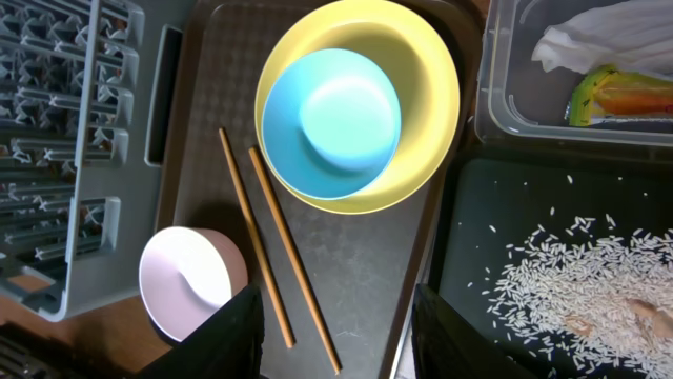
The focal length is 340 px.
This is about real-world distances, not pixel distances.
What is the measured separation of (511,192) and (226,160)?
276 millimetres

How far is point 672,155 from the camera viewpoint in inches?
9.25

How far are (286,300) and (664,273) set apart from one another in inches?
12.18

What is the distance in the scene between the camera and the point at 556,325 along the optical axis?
26.7 cm

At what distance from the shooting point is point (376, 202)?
29.7 cm

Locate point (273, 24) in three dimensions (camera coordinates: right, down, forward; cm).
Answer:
(-5.9, -16.2, 33.8)

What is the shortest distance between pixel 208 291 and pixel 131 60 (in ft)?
0.834

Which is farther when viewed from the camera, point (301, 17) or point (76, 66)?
point (76, 66)

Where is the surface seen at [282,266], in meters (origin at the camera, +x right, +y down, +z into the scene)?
(-0.052, 0.081, 0.351)

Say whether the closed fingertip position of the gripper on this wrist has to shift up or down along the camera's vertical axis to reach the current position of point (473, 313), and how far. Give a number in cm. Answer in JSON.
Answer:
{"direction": "down", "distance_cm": 7.2}

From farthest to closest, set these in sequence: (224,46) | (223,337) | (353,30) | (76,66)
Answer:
(76,66) → (224,46) → (353,30) → (223,337)

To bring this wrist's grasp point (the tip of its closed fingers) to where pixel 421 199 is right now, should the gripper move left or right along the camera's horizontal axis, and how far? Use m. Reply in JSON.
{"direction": "right", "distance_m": 0.077}

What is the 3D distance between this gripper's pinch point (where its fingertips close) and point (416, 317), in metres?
0.023

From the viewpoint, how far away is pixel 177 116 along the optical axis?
379 millimetres

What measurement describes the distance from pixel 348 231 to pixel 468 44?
190mm

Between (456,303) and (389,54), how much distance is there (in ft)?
0.736

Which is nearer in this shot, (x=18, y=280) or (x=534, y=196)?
(x=534, y=196)

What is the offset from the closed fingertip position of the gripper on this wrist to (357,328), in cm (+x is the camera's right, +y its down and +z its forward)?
(2.3, 10.0, 23.2)

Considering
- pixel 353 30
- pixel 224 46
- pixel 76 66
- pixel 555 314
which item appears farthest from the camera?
pixel 76 66

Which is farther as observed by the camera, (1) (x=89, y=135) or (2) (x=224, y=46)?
(2) (x=224, y=46)

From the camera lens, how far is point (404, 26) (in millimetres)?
281

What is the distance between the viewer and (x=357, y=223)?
12.60 inches

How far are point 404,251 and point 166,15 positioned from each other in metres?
0.333

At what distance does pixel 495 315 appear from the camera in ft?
0.929

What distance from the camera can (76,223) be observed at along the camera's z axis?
0.320 meters

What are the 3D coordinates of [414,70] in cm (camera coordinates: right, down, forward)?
(6.9, -10.0, 29.0)

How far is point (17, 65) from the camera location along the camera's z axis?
45.9 cm
